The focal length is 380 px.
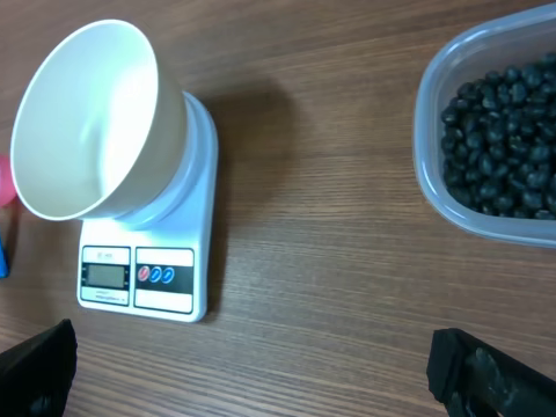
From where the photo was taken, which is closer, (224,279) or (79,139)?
(224,279)

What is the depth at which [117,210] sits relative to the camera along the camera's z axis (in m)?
0.28

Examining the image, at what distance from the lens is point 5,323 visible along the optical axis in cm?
43.4

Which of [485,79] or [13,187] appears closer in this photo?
[485,79]

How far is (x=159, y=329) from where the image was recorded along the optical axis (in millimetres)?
340

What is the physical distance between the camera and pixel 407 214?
272 millimetres

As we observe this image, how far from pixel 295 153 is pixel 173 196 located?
11.0cm

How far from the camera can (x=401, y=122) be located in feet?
0.94

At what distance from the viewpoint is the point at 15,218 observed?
467 millimetres

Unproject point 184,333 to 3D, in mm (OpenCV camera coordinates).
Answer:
(-83, 110, 329)

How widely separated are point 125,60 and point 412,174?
259mm

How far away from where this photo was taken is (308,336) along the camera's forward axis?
0.28 meters

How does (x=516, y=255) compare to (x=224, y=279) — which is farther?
(x=224, y=279)

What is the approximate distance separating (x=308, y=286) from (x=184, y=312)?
0.11m

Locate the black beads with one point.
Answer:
(541,138)

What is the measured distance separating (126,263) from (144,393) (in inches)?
4.67

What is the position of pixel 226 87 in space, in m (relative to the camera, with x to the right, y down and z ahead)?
(-0.051, -0.118, 0.364)

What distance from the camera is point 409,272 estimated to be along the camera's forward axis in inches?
10.40

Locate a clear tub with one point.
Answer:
[519,232]
